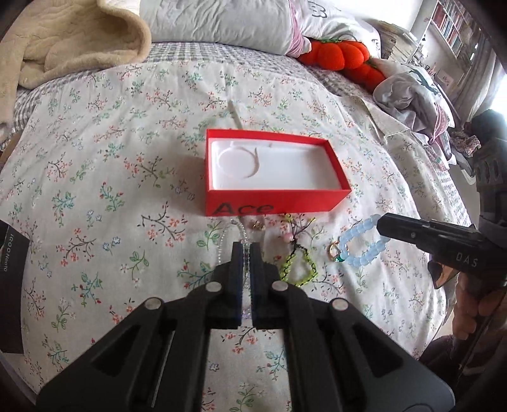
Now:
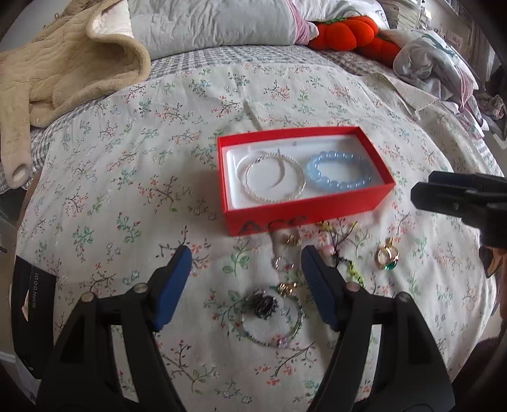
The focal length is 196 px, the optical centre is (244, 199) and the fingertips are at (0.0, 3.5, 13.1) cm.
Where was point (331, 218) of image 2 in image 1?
[293, 212]
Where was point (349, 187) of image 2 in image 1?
[311, 187]
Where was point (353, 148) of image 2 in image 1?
[320, 157]
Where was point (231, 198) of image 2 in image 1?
[213, 180]
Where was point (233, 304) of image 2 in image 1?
[204, 275]
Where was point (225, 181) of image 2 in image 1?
[209, 166]
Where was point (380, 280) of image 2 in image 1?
[330, 270]
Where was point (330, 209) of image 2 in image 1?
[293, 204]
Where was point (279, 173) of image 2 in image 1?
[254, 168]
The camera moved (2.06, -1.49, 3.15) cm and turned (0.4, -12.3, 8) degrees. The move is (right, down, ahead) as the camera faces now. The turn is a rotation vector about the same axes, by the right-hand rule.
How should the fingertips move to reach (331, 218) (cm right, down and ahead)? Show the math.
Match in image 1: (293, 212)
Lens distortion: too large to triangulate
Estimated depth ≈ 19.9 cm
Right of the camera ≈ 9.5 cm
Down from the camera ≈ 2.1 cm
From the fingertips = (right, down, depth) - fingertips = (9.5, 2.1, 19.9) - (0.0, 3.5, 13.1) = (9.5, -1.4, 6.8) cm
If I closed now, would that point be between the fingertips? no
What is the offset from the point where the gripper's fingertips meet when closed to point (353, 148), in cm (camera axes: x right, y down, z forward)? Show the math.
Match in image 1: (320, 157)
Lens distortion: too large to triangulate
Estimated depth ≈ 20.2 cm
Right of the camera ≈ 13.0 cm
Down from the camera ≈ -6.2 cm
From the fingertips = (right, down, depth) - fingertips = (13.0, -6.2, 20.2) - (0.0, 3.5, 13.1) = (13.0, -9.7, 7.1) cm
If I closed now, would that point be between the fingertips? no
